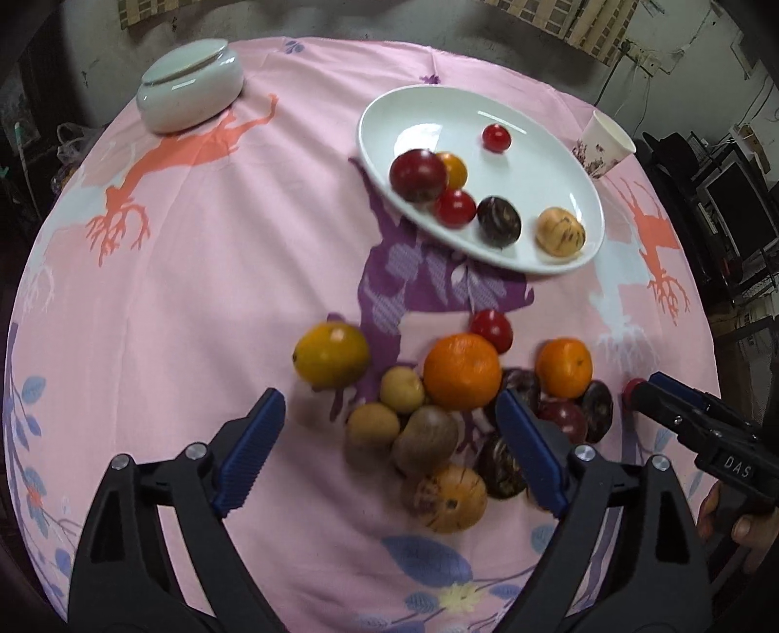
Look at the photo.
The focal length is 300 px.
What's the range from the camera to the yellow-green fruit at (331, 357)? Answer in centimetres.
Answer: That's 15.2 cm.
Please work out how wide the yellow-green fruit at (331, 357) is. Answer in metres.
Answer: The yellow-green fruit at (331, 357): about 0.042 m.
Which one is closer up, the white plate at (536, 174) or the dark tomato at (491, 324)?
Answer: The dark tomato, I think.
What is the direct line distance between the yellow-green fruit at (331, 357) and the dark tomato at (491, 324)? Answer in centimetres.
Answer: The distance is about 10.1 cm.
